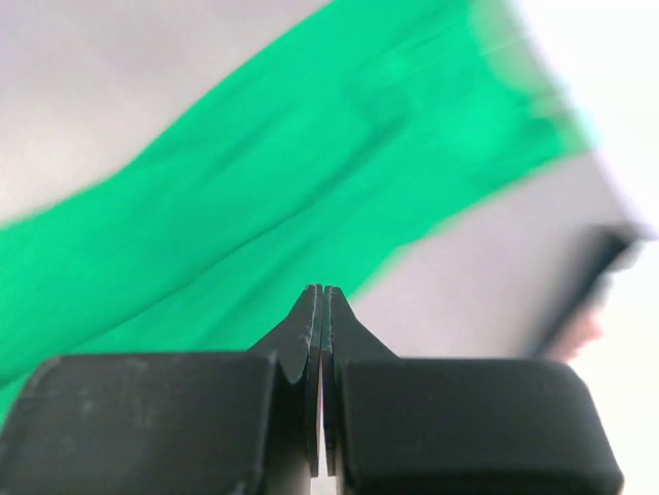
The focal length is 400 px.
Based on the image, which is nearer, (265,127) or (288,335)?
(288,335)

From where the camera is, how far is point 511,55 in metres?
0.459

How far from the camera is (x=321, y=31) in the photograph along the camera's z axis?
359 mm

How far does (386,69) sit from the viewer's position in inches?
14.88

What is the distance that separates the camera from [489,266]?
1.372ft

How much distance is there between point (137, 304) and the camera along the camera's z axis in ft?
0.908

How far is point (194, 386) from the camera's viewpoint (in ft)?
0.107

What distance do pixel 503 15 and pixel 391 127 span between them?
0.227 m

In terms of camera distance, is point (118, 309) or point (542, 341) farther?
point (542, 341)

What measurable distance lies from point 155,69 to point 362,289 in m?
0.242

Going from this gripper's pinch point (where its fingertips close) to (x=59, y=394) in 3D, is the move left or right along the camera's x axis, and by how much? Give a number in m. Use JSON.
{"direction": "left", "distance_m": 0.019}

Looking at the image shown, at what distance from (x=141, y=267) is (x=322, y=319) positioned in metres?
0.216

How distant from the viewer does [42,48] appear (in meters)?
0.276

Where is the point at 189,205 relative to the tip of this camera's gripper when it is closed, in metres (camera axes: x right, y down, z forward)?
(-0.102, -0.049, 0.148)

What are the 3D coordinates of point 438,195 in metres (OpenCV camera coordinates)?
(0.104, -0.050, 0.392)

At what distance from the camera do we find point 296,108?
13.40 inches

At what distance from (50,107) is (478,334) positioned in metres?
0.408

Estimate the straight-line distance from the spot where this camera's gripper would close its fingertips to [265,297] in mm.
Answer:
170

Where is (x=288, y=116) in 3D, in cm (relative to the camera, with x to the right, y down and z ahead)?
(-3.5, -11.0, 33.7)

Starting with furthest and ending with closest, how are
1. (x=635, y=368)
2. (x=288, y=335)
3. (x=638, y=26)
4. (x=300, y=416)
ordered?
(x=638, y=26) > (x=635, y=368) > (x=288, y=335) > (x=300, y=416)

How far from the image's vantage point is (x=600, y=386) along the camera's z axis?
359mm

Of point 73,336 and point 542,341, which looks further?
point 542,341

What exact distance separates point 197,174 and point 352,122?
0.145m

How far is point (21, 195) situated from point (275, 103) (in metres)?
0.193

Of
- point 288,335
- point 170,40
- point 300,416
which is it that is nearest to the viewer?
point 300,416

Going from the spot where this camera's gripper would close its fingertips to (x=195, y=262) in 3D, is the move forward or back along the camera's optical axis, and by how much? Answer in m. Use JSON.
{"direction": "forward", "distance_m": 0.144}

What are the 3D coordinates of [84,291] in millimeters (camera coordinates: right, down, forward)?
(-163, 29, 265)
